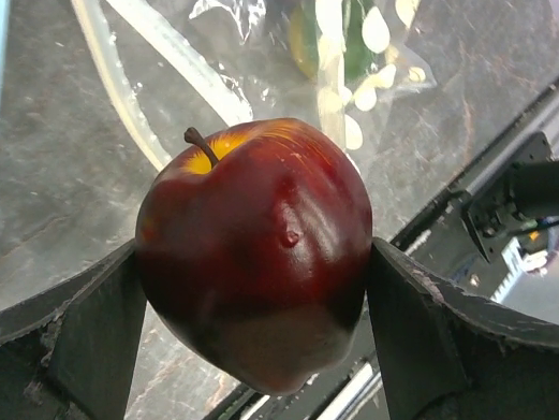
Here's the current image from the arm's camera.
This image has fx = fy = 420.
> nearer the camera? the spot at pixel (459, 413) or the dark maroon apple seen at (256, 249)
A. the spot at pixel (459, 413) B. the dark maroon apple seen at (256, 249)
A. the spot at pixel (459, 413)
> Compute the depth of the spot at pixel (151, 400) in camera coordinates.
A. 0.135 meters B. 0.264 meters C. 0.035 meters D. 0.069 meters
B. 0.264 meters
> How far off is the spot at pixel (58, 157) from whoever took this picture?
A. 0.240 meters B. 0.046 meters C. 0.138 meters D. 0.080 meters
A. 0.240 meters
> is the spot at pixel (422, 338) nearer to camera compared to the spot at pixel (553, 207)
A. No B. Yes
B. Yes
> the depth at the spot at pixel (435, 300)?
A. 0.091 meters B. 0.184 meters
A. 0.091 meters
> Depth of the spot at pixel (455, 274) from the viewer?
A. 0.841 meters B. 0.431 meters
B. 0.431 meters
